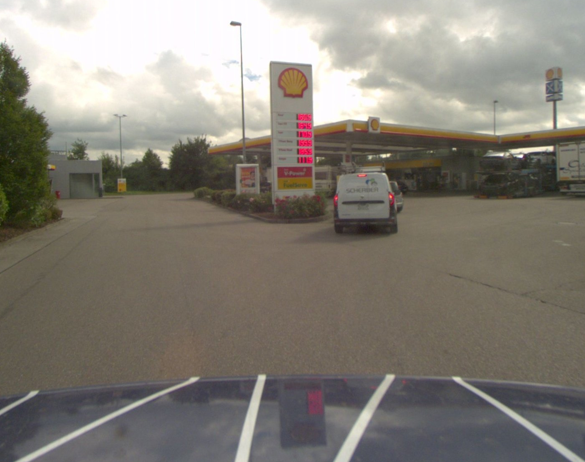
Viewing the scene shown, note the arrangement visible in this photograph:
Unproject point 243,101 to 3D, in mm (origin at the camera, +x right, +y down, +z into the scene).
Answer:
(-3372, -8645, 24354)

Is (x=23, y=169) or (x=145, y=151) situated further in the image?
(x=145, y=151)

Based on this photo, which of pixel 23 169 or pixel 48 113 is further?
pixel 48 113

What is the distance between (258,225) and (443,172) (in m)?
35.2

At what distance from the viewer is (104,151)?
59.4 m

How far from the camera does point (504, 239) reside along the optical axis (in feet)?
34.9

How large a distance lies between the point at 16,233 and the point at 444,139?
1364 inches

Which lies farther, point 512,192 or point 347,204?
point 512,192

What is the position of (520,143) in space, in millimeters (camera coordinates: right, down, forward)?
(24587, -9637, 42591)

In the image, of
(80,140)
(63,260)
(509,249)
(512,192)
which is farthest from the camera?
(80,140)

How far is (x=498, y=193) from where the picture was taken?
3047cm

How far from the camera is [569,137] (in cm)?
3776

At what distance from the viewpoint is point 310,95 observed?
17.3m

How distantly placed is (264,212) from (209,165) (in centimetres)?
5211

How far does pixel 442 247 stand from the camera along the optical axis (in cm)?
955

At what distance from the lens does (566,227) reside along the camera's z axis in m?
12.8

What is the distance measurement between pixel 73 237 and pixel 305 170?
1017 centimetres

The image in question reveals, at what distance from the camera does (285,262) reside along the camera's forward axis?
8069 millimetres

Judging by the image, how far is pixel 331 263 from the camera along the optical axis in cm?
791

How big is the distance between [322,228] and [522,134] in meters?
33.3

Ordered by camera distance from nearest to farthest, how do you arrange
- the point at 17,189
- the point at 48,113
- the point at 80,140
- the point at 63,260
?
the point at 63,260, the point at 17,189, the point at 48,113, the point at 80,140

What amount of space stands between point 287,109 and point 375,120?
12.5 m

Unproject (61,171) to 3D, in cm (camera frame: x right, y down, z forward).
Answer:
(-2626, -661, 4053)
